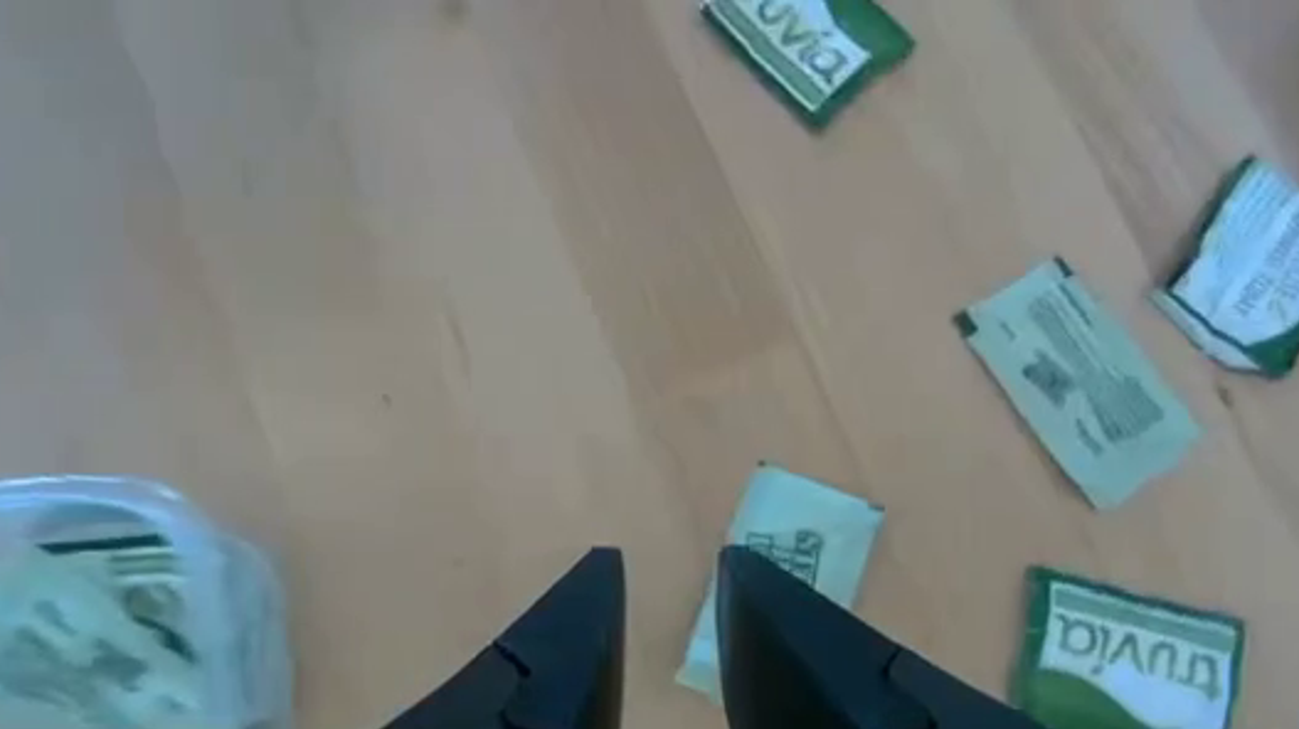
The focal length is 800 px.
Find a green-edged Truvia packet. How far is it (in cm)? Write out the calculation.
Position in the image: (1132, 658)
Edges: (1021, 645), (1236, 698)
Size in the image = sqrt((1236 - 1021)^2 + (698 - 645)^2) = 221 px
True size ≈ 5.2 cm
Distance = focal length * true size / size in the image = 800 * 5.2 / 221 = 18.8 cm
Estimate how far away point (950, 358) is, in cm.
20.9
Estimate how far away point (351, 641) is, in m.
0.20
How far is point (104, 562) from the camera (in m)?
0.17
